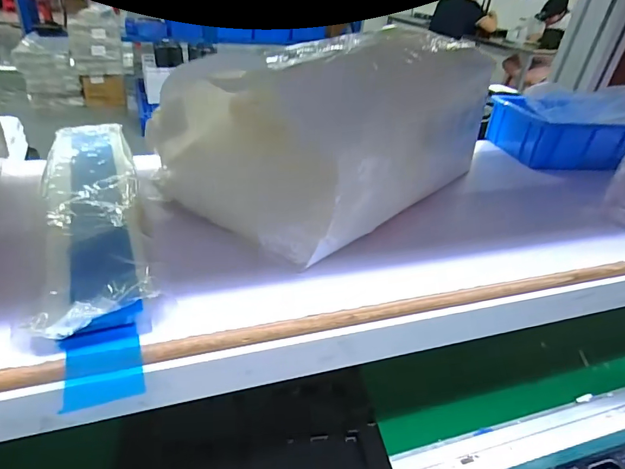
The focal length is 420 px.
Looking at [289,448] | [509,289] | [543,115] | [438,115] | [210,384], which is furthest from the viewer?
[543,115]

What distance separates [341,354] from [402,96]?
8.12 inches

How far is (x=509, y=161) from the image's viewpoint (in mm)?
586

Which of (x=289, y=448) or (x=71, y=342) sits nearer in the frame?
(x=71, y=342)

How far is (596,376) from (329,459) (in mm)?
407

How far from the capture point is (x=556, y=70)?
2.299 ft

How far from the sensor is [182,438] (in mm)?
442

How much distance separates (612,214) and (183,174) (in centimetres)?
44.0

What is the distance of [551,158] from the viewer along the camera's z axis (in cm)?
55.9

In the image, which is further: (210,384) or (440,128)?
(440,128)

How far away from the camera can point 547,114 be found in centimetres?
60.0

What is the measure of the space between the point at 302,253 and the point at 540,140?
0.392 meters

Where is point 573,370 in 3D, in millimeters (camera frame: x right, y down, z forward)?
(367, 192, 618)

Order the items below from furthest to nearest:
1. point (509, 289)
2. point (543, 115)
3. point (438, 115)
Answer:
point (543, 115) → point (438, 115) → point (509, 289)

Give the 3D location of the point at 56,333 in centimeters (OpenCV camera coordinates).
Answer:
(-14.3, 5.5, 22.6)

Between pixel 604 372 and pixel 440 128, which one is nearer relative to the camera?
pixel 440 128

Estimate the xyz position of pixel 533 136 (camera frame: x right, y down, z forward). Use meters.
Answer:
(0.282, -0.126, 0.558)

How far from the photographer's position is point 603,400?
0.553 metres

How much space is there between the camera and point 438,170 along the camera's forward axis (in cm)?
45.6

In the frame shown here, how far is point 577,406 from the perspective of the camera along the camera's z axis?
0.540 m

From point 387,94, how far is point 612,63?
20.43 inches

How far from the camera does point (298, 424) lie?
0.479m

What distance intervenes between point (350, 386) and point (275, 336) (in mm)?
267
